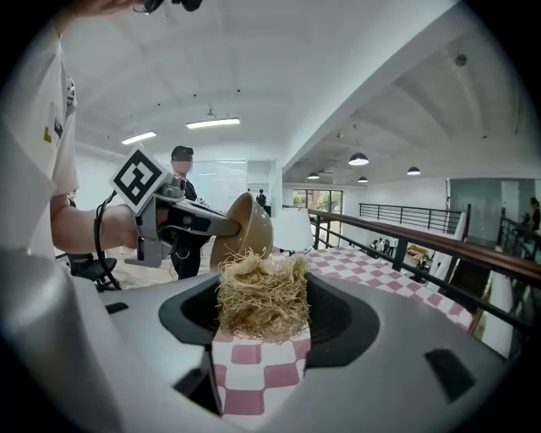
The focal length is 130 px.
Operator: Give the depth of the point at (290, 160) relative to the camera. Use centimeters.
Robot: 300.1 cm.
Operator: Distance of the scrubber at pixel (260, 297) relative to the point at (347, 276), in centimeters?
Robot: 75.5 cm.
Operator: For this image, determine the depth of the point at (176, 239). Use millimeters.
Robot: 170 mm.
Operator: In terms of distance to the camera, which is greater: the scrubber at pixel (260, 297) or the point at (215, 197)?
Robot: The point at (215, 197).
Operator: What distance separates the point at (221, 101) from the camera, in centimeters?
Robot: 242.2 cm.
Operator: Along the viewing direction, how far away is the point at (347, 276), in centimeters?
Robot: 59.5 cm.
